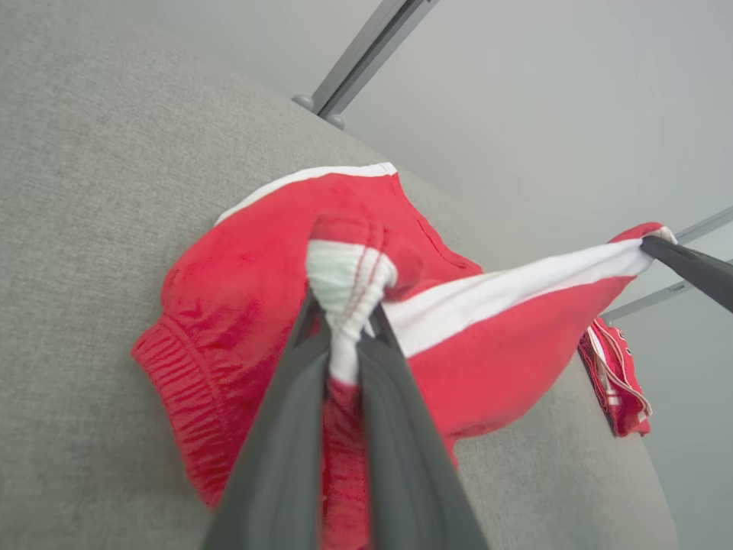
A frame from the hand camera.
Which is farther away in this picture, the spot at pixel 31,211 or the spot at pixel 209,87?
the spot at pixel 209,87
How much deeper does the spot at pixel 661,373 sit in the image than the spot at pixel 10,342 in inches?
39.0 in
Which is more close to camera, the spot at pixel 153,407 or the spot at pixel 669,329?
the spot at pixel 153,407
Camera-to-spot at pixel 657,154 range in inches?
32.3 in
